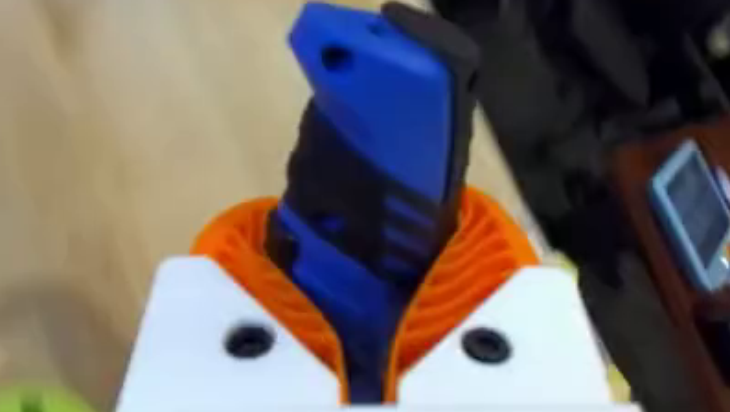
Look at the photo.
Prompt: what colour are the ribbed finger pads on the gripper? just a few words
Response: bright orange

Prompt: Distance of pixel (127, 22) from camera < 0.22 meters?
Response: no

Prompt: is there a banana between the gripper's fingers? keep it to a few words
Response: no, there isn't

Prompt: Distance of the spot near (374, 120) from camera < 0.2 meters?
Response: yes

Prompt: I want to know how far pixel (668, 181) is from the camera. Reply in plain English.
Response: Roughly 1.184 meters from the viewpoint.

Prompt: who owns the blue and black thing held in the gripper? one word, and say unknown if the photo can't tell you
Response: unknown

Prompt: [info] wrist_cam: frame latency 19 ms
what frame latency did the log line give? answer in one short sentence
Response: the log gave a frame latency of 19 ms.

